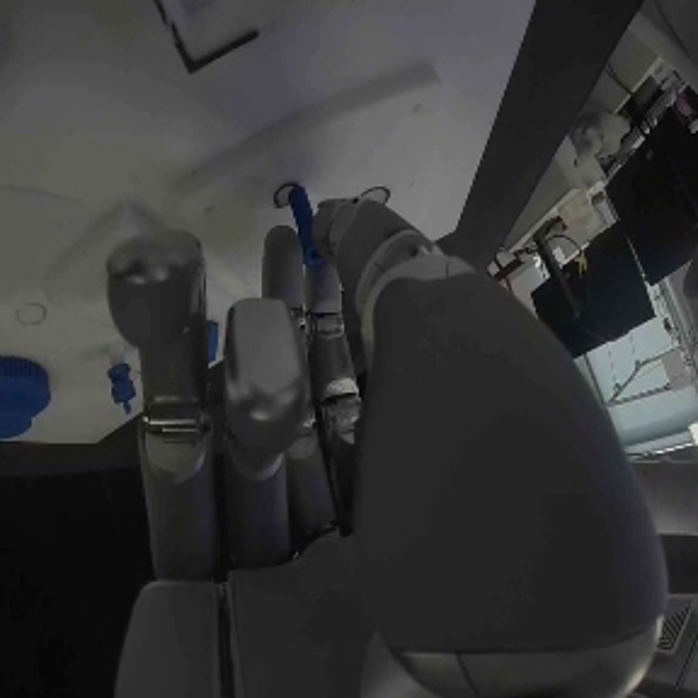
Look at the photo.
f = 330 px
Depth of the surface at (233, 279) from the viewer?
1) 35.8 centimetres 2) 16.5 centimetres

2) 16.5 centimetres

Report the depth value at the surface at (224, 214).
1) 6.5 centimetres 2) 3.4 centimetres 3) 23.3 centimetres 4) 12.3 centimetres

4) 12.3 centimetres

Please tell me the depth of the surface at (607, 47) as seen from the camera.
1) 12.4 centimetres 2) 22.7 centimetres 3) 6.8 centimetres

1) 12.4 centimetres

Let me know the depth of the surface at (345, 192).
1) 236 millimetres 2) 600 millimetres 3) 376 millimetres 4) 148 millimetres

4) 148 millimetres

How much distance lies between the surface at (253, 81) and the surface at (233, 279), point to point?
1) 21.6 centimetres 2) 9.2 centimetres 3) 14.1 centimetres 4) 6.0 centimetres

2) 9.2 centimetres

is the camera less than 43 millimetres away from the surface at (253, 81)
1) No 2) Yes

1) No

